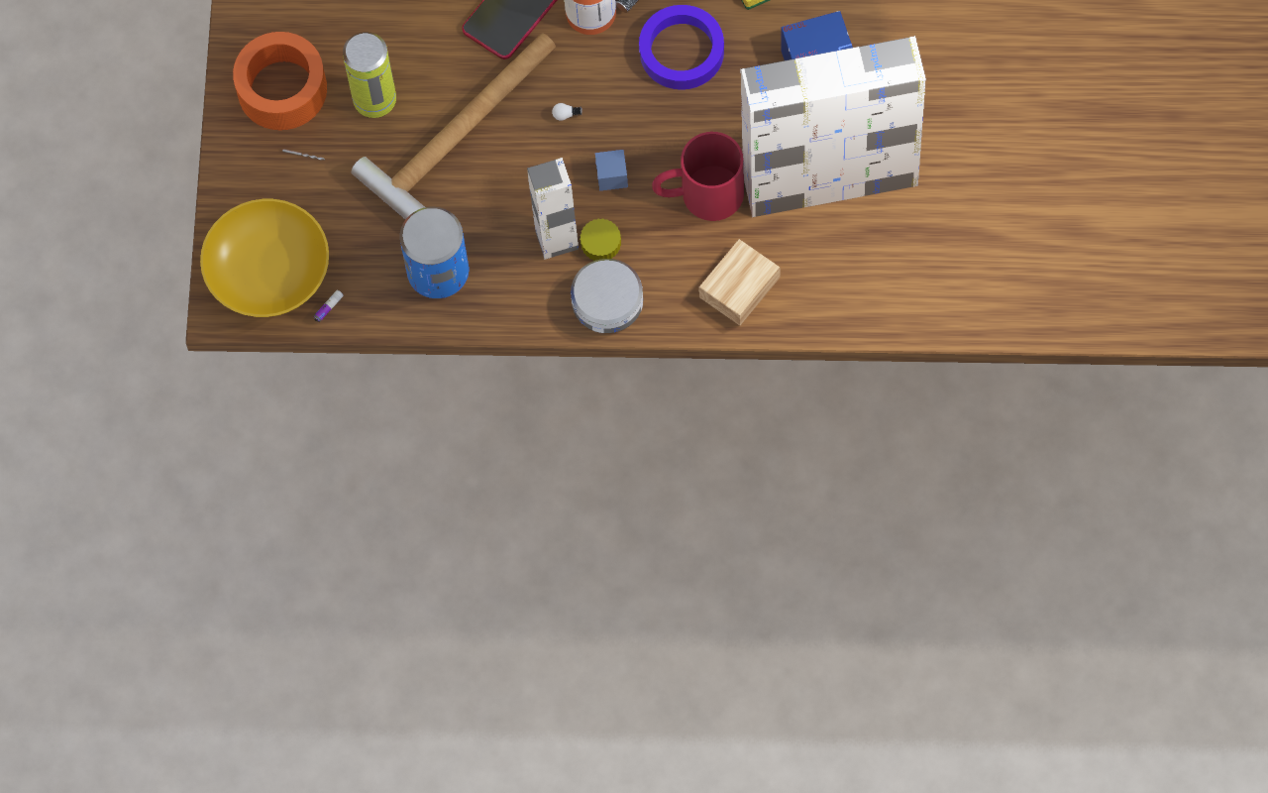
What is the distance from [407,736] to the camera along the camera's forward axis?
17.995 feet

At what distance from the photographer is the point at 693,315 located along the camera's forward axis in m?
4.91

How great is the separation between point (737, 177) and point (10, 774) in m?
1.35

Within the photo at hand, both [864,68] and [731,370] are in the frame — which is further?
[731,370]

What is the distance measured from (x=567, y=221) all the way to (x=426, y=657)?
34.71 inches

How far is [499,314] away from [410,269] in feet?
0.41

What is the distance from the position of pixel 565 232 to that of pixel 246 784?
100.6cm

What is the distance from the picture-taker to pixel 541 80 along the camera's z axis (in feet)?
16.52

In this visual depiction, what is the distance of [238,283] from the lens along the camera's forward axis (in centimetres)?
494.5

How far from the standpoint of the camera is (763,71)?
15.446ft

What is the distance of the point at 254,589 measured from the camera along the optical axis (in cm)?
556.9

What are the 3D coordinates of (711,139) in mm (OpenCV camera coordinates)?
(92, -305, 4912)

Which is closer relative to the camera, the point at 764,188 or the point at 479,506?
the point at 764,188

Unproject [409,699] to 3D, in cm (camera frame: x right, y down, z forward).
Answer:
(-29.8, 40.2, 550.4)

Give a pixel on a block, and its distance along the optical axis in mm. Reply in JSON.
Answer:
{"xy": [611, 169], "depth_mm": 4950}

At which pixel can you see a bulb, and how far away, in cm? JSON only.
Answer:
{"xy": [565, 111], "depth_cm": 499.9}

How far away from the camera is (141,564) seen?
558.8 cm

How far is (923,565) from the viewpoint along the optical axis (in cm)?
554.9

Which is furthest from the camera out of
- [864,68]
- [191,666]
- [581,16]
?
[191,666]
